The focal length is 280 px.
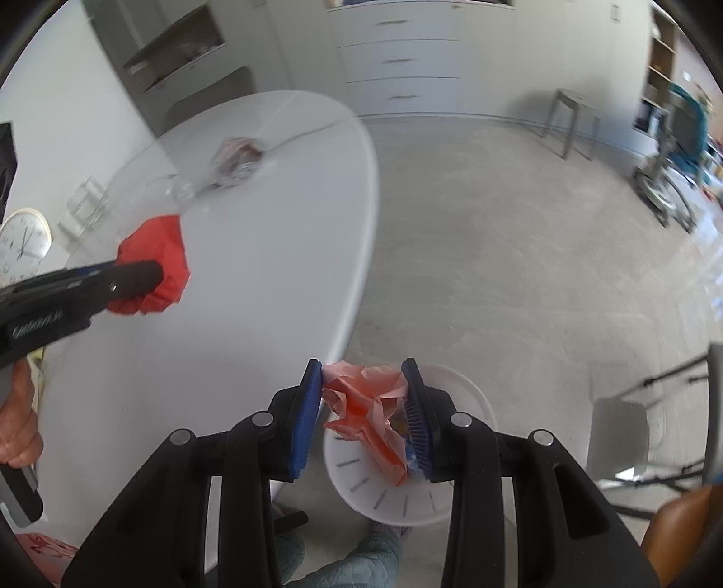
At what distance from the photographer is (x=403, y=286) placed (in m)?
1.06

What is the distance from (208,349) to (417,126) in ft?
6.39

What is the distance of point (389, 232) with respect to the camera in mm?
1207

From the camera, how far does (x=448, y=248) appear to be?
111.4 centimetres

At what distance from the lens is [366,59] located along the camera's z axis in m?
1.36

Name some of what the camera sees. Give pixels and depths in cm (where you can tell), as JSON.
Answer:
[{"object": "clock", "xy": [23, 244]}, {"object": "stool", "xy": [574, 122]}, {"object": "white round bin", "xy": [406, 505], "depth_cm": 35.9}, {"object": "crumpled pink wrapper", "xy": [366, 412], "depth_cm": 10.2}, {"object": "grey chair", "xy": [628, 425]}]

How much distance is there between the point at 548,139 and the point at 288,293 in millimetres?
2150

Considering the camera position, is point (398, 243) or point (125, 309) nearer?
point (125, 309)

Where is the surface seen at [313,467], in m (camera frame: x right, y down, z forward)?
(-0.156, 0.561, 0.801)

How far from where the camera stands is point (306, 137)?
369mm

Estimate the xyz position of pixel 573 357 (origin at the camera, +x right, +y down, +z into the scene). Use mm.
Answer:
(789, 216, 795)

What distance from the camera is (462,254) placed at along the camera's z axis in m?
1.09

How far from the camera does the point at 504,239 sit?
1.09 meters

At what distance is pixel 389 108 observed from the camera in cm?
169.9

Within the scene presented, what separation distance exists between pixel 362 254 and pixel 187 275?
0.473ft

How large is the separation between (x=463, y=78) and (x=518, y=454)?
2.12 meters

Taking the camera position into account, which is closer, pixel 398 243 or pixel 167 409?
pixel 167 409

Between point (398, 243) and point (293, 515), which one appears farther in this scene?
point (398, 243)
